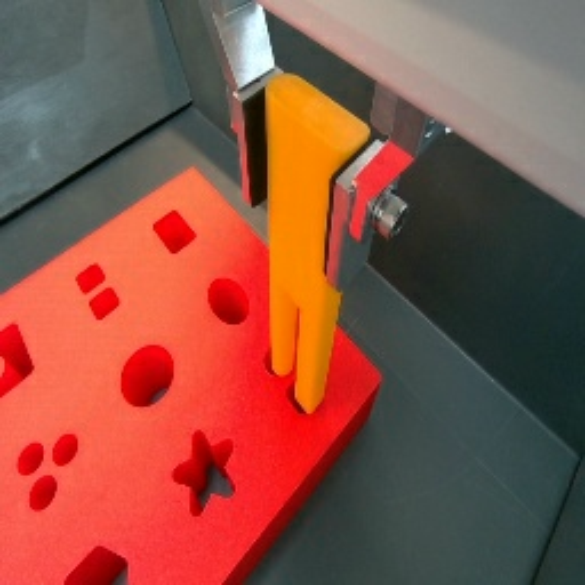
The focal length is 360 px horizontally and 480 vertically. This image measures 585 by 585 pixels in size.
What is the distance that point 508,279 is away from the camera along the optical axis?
261mm

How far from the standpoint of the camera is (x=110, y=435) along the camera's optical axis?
0.221m

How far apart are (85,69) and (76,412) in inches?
12.92

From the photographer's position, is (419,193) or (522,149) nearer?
(522,149)

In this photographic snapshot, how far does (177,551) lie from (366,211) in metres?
0.170

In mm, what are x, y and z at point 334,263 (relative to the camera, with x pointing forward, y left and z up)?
(137, -19, 8)

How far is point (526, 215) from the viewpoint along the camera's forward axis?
0.239 metres

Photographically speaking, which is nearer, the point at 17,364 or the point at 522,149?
the point at 522,149

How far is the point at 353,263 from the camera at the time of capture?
0.140 m

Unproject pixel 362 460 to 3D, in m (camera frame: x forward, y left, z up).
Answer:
(0.264, -0.057, -0.094)

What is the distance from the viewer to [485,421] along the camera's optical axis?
0.277 metres

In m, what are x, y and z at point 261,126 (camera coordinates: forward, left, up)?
(0.141, 0.010, 0.049)

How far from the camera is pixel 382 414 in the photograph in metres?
0.280

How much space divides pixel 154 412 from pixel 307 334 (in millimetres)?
112

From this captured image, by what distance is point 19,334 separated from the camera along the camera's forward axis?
263mm

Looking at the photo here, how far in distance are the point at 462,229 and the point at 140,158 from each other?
35.3 centimetres

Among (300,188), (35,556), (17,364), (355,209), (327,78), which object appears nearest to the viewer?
(355,209)

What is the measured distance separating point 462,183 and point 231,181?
0.241 m

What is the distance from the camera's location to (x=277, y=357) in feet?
0.735

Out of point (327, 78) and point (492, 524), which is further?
point (327, 78)

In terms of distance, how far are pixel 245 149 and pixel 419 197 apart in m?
0.192

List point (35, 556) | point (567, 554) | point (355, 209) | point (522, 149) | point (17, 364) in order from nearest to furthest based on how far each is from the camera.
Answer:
point (522, 149) → point (355, 209) → point (35, 556) → point (567, 554) → point (17, 364)

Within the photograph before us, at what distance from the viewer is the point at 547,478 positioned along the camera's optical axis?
257mm
